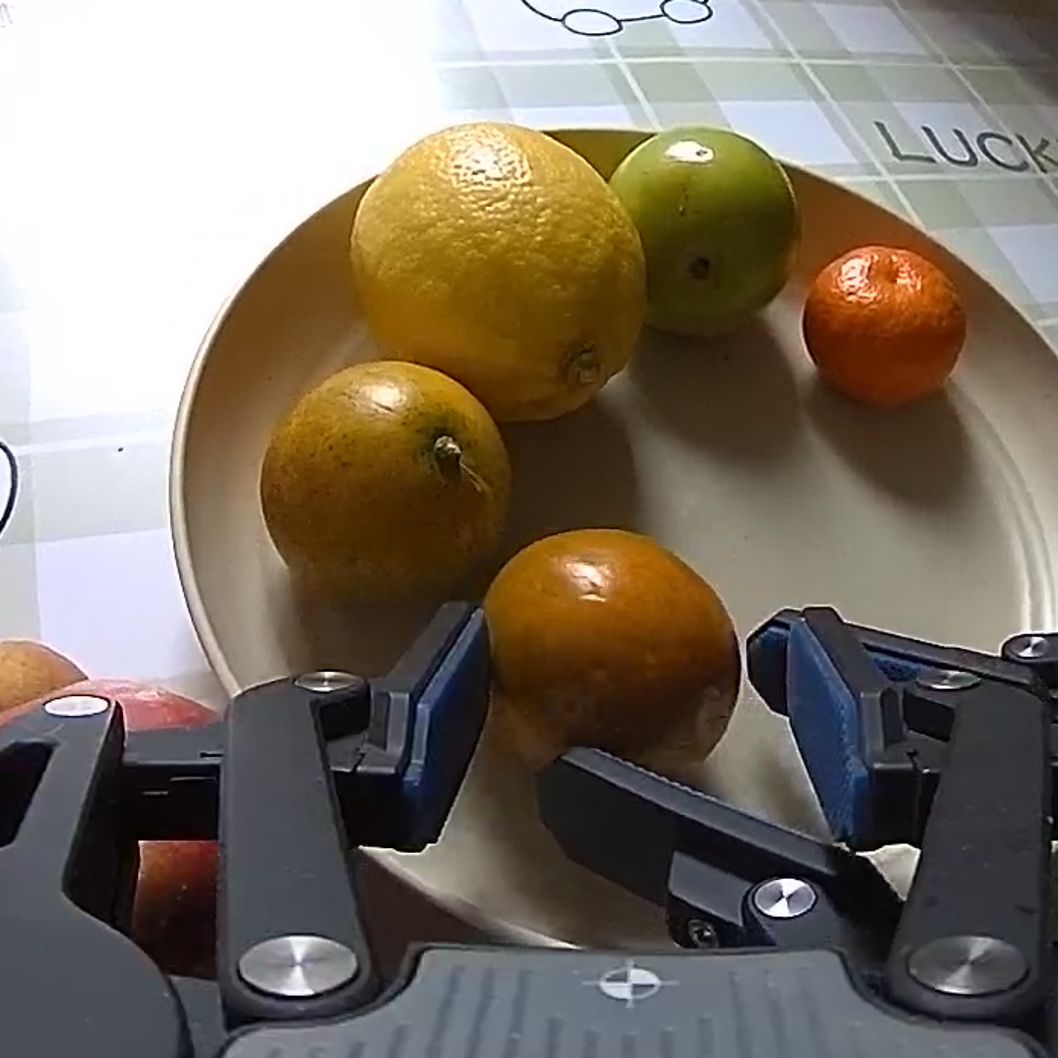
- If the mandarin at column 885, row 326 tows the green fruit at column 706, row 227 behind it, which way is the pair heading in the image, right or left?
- right
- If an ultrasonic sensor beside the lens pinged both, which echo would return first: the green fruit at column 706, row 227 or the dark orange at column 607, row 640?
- the dark orange
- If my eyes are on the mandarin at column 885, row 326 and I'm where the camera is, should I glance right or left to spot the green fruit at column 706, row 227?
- left
